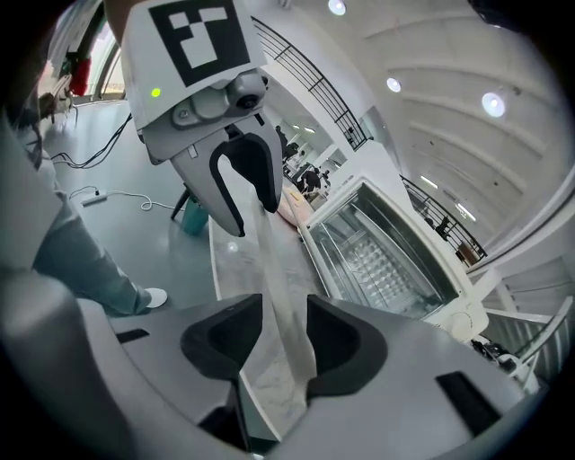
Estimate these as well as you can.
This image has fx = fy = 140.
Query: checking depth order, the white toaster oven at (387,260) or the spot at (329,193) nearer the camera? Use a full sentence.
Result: For the white toaster oven at (387,260) versus the spot at (329,193), closer to the camera is the white toaster oven at (387,260).
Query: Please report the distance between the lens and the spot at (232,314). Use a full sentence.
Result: The estimated depth of the spot at (232,314) from the camera is 2.6 inches.
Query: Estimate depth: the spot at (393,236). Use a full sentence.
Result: Measured from the camera, the spot at (393,236) is 9.6 inches away.
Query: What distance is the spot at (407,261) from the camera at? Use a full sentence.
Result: In camera coordinates, the spot at (407,261) has a depth of 8.3 inches.
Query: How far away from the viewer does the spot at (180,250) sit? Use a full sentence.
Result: The spot at (180,250) has a depth from the camera of 31.2 inches.
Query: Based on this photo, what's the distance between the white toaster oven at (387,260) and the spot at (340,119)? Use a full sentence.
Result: Between the white toaster oven at (387,260) and the spot at (340,119), the distance is 228.8 inches.
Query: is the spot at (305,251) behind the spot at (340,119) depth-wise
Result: no
